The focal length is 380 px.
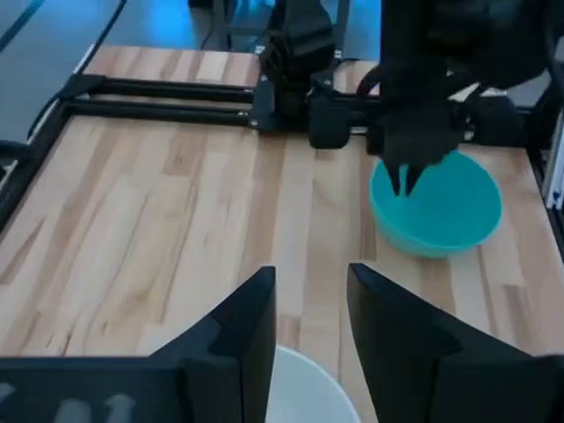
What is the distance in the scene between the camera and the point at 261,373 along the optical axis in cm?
7.7

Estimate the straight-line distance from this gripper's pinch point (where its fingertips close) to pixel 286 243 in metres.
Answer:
0.376

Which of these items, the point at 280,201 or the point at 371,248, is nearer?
the point at 371,248

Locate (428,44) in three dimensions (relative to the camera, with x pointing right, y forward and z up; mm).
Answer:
(110, 288, 126)

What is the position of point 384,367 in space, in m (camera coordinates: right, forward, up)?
(0.021, 0.079, -0.033)

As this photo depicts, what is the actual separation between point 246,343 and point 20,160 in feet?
2.006

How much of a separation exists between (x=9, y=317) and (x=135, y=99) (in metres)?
0.378

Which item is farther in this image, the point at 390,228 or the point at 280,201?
the point at 280,201

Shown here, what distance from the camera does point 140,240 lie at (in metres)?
0.487

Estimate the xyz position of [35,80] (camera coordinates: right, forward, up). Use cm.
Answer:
(-132.1, 200.5, 70.3)

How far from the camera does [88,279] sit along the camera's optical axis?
455mm

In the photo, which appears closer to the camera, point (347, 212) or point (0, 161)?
point (347, 212)

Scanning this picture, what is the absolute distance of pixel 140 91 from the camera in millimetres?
630

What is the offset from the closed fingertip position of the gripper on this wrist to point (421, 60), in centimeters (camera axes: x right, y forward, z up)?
(10.1, 19.1, 13.9)

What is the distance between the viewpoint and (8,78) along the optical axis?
2.017m

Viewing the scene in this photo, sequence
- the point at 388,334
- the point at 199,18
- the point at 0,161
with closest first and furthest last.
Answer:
the point at 388,334 → the point at 0,161 → the point at 199,18

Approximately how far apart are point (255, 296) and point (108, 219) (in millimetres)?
478

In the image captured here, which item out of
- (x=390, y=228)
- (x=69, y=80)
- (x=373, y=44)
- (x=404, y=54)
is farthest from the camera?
(x=373, y=44)

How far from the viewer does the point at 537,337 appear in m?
0.420

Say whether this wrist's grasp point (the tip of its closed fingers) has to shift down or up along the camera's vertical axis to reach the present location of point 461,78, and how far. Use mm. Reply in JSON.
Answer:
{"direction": "up", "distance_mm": 121}

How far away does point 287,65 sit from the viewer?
19.57 inches

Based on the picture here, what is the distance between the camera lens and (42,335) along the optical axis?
1.366ft

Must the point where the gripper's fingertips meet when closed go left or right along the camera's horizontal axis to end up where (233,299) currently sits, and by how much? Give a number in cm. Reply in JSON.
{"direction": "left", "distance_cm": 1.9}

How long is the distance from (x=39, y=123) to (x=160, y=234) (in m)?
0.290

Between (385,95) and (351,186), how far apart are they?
21.5cm

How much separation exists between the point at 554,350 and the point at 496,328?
0.060 metres

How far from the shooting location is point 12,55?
212.5 cm
